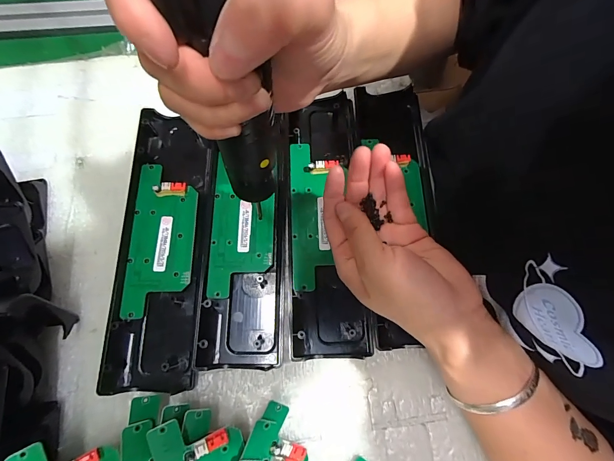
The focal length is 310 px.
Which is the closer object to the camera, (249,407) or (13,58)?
(249,407)

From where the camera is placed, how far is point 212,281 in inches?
10.42

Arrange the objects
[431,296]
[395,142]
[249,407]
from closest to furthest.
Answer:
[431,296] < [249,407] < [395,142]

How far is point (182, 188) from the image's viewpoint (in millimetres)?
284

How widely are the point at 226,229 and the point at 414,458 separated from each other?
23.9cm

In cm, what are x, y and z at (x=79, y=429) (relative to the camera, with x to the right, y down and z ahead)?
(-17.7, 15.4, 24.3)

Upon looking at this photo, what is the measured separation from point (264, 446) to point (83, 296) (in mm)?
195

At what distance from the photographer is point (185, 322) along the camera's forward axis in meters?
0.265

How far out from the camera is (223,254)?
271 millimetres

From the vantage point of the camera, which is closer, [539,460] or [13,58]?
[539,460]

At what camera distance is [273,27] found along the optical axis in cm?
10.4

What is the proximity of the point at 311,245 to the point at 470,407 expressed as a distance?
0.527ft

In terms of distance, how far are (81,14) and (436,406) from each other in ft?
1.791

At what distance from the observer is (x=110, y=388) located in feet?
0.779

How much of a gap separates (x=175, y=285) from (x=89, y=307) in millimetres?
75

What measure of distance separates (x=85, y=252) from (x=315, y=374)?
0.230 m

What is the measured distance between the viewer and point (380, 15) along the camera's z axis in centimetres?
19.7

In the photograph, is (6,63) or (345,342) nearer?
(345,342)

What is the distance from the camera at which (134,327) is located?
0.854ft

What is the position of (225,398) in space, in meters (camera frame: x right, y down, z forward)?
(-0.065, 0.135, 0.251)

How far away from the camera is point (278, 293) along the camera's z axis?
0.893ft

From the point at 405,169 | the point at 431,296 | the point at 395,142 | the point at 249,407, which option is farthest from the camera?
the point at 395,142

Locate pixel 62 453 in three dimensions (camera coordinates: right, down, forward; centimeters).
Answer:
(-18.6, 17.0, 23.8)
